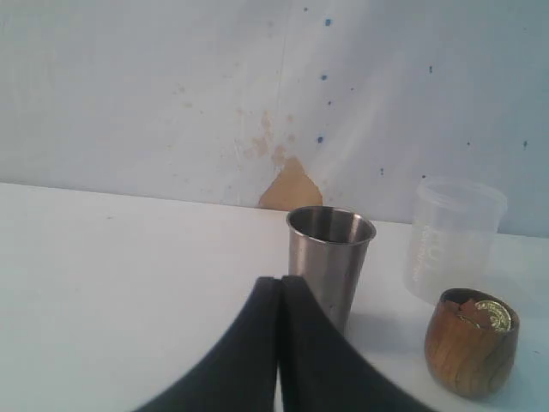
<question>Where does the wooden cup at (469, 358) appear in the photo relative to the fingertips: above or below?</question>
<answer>below</answer>
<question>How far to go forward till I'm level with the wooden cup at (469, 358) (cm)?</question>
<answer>19.7 centimeters</answer>
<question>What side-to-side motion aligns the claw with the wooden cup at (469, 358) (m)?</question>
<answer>0.170 meters right</answer>
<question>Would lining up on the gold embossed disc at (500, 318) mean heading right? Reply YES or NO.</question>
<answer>YES</answer>
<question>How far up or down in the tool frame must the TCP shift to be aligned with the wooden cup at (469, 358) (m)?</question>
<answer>0.200 meters down</answer>
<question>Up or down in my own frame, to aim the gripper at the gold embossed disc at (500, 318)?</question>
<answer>down</answer>
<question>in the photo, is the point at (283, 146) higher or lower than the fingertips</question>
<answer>higher</answer>
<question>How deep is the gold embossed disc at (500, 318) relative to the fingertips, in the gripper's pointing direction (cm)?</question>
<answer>21.4 centimeters</answer>
